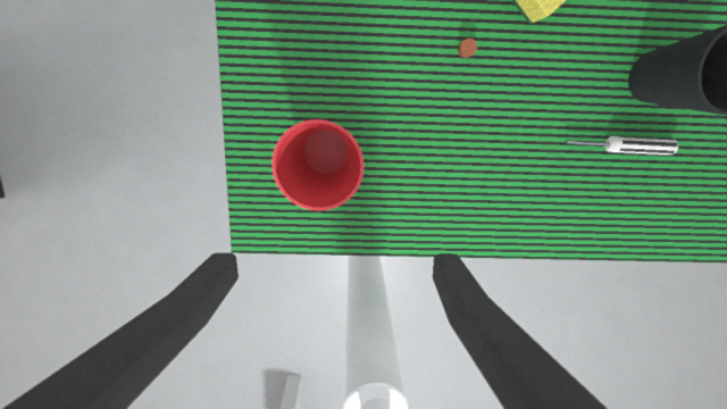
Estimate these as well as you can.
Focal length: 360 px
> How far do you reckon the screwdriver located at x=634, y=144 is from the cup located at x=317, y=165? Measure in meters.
0.363 meters
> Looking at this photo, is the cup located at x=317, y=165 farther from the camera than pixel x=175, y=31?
no
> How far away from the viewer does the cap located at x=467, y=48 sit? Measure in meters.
0.388 meters
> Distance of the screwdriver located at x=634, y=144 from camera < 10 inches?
no
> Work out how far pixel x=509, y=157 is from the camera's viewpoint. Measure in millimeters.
432 millimeters
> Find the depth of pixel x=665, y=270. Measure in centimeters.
143.1 centimeters
